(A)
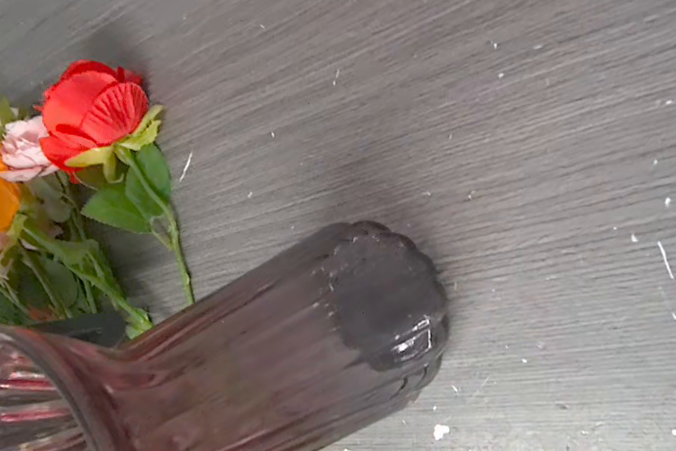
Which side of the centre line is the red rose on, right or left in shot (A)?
left
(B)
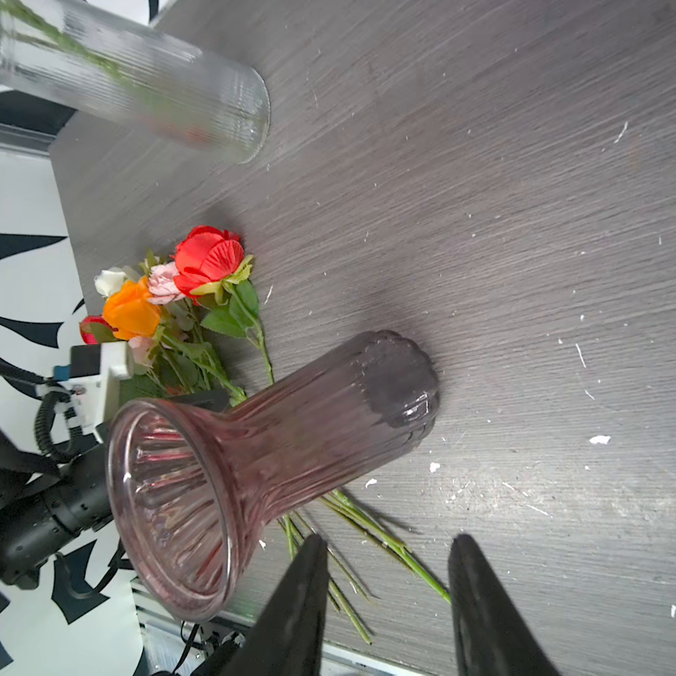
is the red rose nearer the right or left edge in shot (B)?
left
